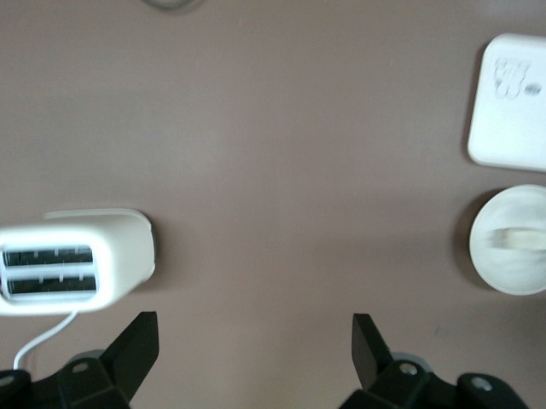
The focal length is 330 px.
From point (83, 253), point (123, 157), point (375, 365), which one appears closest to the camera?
point (375, 365)

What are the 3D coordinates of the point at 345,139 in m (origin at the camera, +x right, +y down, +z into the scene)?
(0.126, -0.125, 0.598)

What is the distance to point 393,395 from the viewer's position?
3.56 inches

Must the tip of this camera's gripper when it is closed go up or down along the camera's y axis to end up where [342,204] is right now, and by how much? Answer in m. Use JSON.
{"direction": "up", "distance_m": 0.068}

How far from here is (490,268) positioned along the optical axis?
0.61 metres

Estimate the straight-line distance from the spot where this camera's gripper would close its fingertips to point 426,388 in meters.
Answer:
0.09

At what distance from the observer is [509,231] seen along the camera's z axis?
596mm

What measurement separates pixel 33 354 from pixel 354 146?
0.74 metres

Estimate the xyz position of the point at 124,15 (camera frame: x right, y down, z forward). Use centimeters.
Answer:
(-26.6, -34.0, 57.8)

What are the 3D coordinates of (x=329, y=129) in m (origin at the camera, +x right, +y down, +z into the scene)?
(0.098, -0.143, 0.597)

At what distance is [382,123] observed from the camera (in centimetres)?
59.5

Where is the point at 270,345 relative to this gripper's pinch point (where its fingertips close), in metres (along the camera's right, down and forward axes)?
(0.001, 0.204, 0.475)

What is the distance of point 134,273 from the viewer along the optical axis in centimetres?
52.7

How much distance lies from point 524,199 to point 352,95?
0.37 meters

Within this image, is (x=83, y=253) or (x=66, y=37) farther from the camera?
(x=66, y=37)

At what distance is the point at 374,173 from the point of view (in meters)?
0.60

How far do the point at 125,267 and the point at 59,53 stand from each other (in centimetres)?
40.9

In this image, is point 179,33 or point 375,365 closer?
point 375,365

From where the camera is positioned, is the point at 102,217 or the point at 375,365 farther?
the point at 102,217

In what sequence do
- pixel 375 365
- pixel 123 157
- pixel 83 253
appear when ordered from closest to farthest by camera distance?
1. pixel 375 365
2. pixel 83 253
3. pixel 123 157

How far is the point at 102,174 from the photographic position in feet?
1.99

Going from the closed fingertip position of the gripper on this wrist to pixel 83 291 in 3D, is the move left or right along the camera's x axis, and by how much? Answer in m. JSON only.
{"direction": "left", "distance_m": 0.275}

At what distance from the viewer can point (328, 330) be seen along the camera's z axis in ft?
2.08

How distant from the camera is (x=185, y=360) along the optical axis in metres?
0.64

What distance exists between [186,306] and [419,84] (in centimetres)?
59.4

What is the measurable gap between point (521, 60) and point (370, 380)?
2.241 ft

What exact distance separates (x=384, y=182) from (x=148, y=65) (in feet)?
1.56
